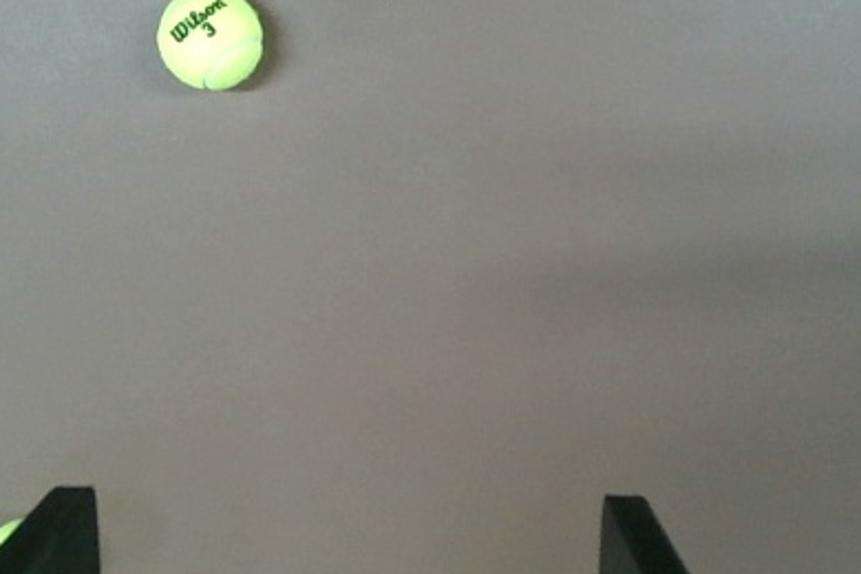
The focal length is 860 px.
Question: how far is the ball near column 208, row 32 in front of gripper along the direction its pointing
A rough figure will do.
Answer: approximately 40 cm

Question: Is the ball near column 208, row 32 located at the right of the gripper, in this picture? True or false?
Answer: false

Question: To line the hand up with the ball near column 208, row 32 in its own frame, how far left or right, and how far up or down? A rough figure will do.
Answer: left by 12 cm, then up by 15 cm

